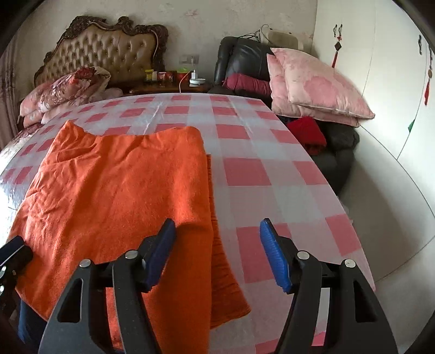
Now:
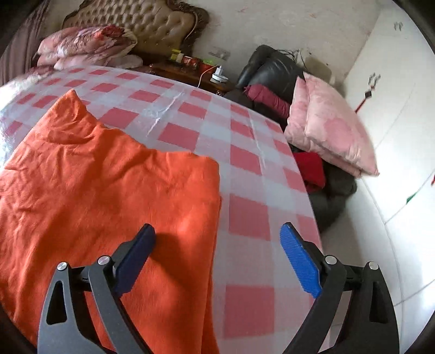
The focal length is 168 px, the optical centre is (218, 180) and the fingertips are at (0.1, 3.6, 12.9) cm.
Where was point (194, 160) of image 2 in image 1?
[179, 131]
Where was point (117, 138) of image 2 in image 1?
[115, 138]
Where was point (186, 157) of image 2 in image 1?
[172, 131]
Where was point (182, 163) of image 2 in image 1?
[170, 135]
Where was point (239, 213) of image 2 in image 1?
[234, 170]
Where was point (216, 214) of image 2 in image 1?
[205, 161]
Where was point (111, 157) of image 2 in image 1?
[114, 150]
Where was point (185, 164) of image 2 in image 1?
[173, 135]
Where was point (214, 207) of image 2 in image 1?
[201, 157]
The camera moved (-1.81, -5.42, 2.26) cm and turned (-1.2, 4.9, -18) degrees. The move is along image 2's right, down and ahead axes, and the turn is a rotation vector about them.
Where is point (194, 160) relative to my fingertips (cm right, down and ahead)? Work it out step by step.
In image 1: (179, 131)
Lens distortion: too large to triangulate
Depth by eye ≈ 15.1 cm
Right of the camera = (x − centre x) × depth / focal length = (194 − 218) × 15.1 / 168 = -2.2 cm
Down from the camera = (y − centre y) × depth / focal length = (160 − 180) × 15.1 / 168 = -1.8 cm
From the fingertips = (right, down, depth) − fingertips = (-2.2, -1.8, 15.1) − (0.1, 3.6, 12.9) = (-2.3, -5.4, 2.2) cm
Would the fingertips close on that exact spot? no
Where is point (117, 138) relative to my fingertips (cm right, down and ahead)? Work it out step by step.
In image 1: (115, 138)
Lens distortion: too large to triangulate
Depth by eye ≈ 14.9 cm
Right of the camera ≈ -10.6 cm
Down from the camera ≈ -4.4 cm
From the fingertips = (right, down, depth) − fingertips = (-10.6, -4.4, 14.9) − (0.1, 3.6, 12.9) = (-10.7, -8.0, 2.0) cm
Would the fingertips close on that exact spot? no
